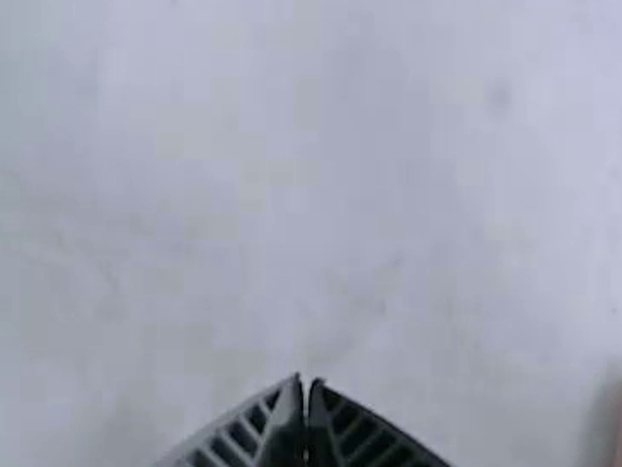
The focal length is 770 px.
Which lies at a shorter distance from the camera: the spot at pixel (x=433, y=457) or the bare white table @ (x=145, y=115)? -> The spot at pixel (x=433, y=457) is nearer.
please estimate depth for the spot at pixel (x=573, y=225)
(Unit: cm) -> It's 16 cm away.
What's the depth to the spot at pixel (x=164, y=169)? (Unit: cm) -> Depth: 16 cm.
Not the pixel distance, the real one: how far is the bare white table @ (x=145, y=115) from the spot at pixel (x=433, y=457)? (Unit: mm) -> Close to 94 mm.
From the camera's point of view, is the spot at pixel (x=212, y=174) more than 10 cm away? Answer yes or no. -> yes
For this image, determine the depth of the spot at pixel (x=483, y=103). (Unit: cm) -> Its depth is about 16 cm.
